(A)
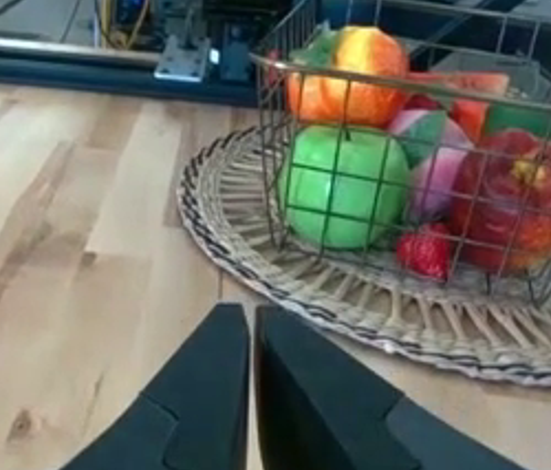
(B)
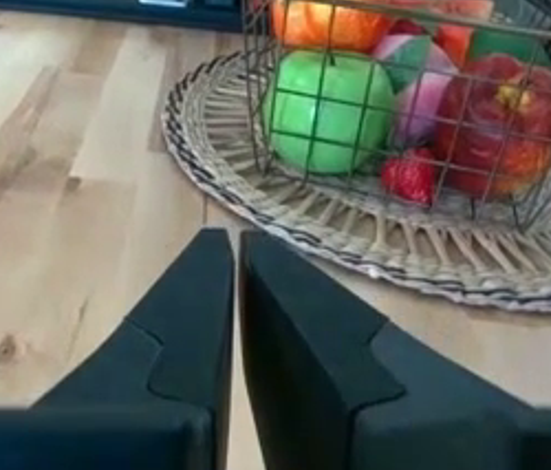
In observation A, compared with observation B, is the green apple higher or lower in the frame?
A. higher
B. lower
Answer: B.
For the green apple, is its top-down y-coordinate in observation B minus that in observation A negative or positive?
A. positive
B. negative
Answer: B.
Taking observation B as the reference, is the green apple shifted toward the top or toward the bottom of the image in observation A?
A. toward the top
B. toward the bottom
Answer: B.
